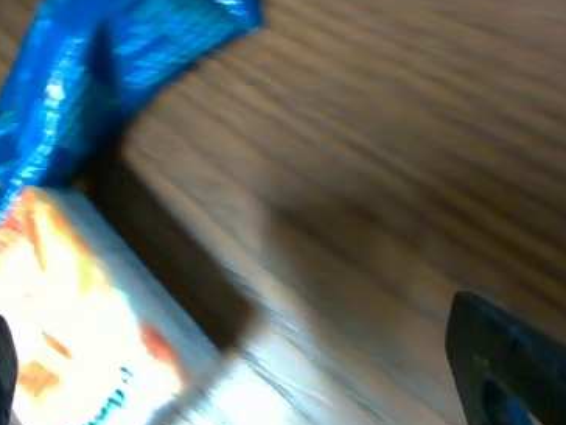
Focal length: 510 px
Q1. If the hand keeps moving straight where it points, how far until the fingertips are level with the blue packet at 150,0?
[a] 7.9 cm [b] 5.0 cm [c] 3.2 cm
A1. a

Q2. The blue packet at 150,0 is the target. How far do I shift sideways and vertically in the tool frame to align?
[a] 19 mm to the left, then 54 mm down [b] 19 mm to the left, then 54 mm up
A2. b

